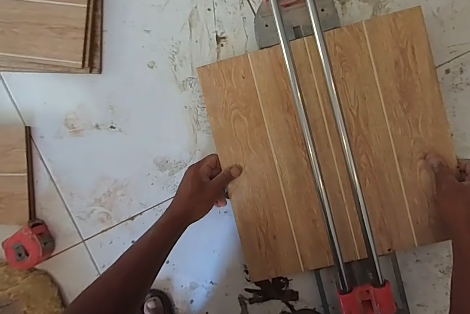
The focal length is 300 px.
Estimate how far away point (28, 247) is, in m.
0.55
